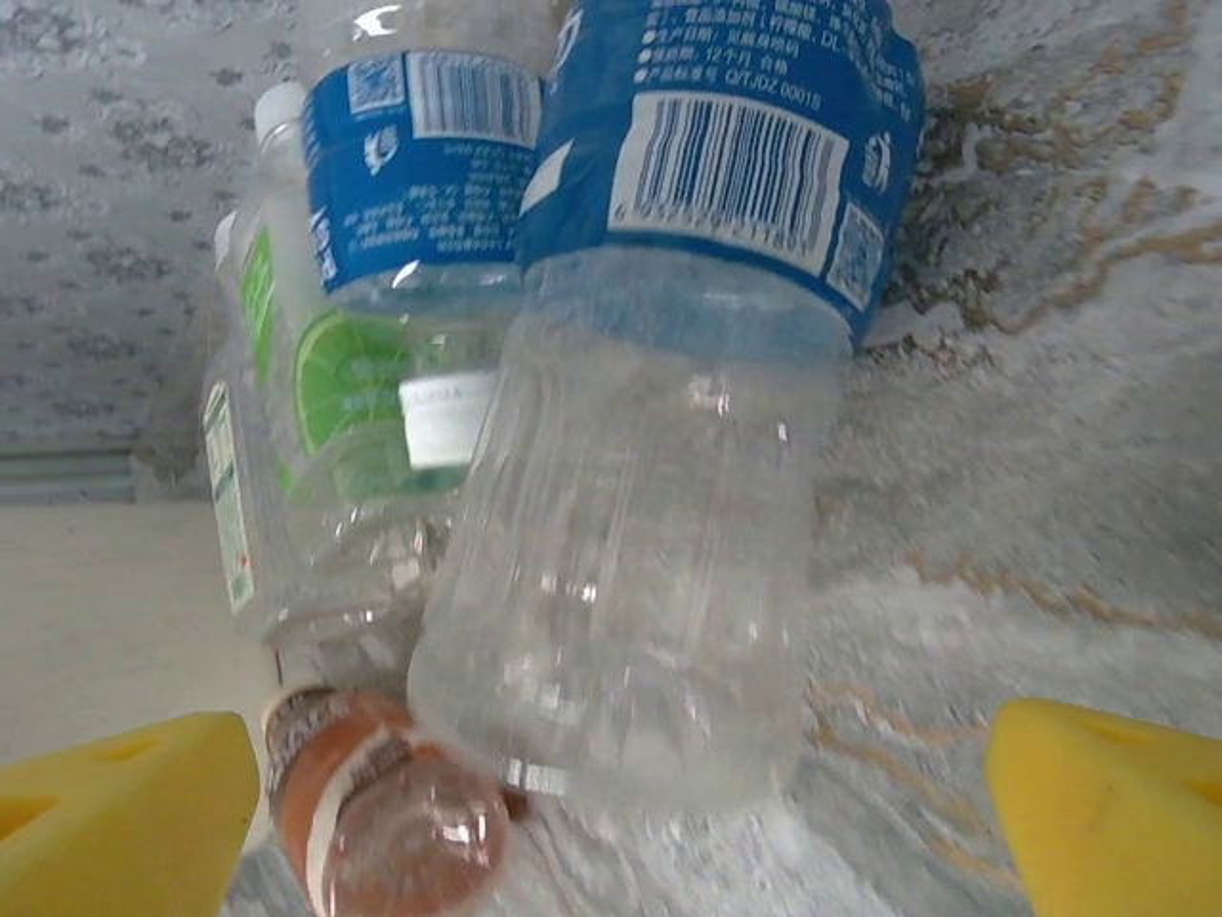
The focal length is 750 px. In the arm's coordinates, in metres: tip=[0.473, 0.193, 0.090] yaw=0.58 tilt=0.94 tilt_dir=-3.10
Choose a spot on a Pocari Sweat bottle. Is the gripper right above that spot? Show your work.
Pocari Sweat bottle: pixel (422, 109)
Where the gripper would land: (906, 639)
Offset right in the image ≈ -0.074 m
Offset up in the image ≈ 0.108 m
Image right, in the arm's axes = (cos(yaw), sin(yaw)) = (cos(0.58), sin(0.58)) = (0.836, 0.548)
Image up, in the arm's axes = (-sin(yaw), cos(yaw)) = (-0.548, 0.836)
Move = offset right * image right + offset up * image up = -0.074 * (0.836, 0.548) + 0.108 * (-0.548, 0.836) = (-0.121, 0.050) m
Goal = tip + move = (0.473, 0.193) + (-0.121, 0.050) = (0.352, 0.243) m
Distance to move = sqrt((-0.121)^2 + 0.050^2) = 0.131 m
Lined up (within 0.02 m)? 0.131 >= 0.02, so no
